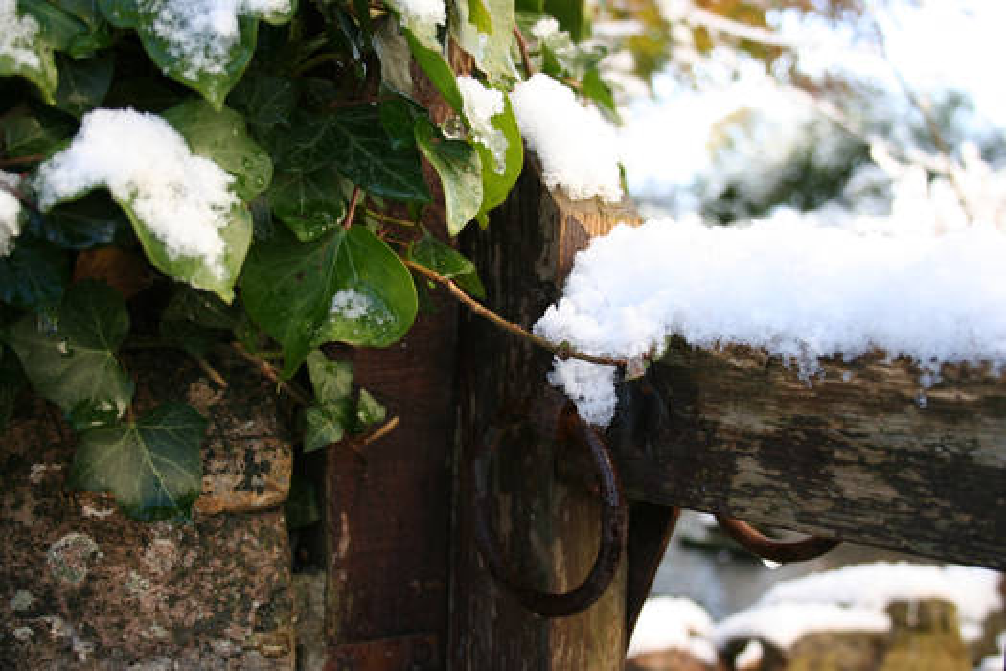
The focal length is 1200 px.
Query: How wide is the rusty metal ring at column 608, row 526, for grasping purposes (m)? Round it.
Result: 0.11
